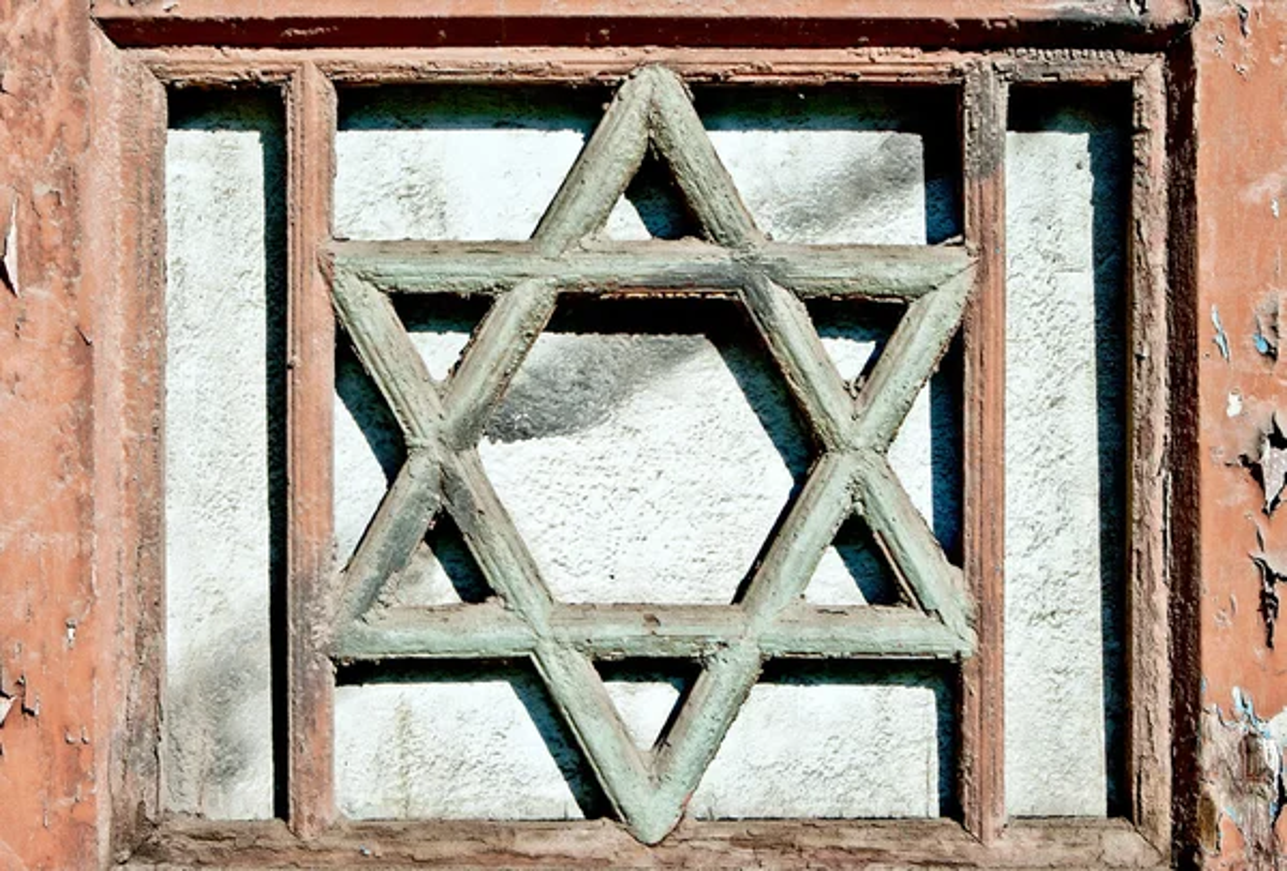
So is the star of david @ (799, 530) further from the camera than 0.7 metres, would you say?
Yes.
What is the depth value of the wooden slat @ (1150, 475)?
1.008 metres.
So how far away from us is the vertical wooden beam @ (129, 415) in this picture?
1.011 metres.
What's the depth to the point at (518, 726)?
1.028 metres.
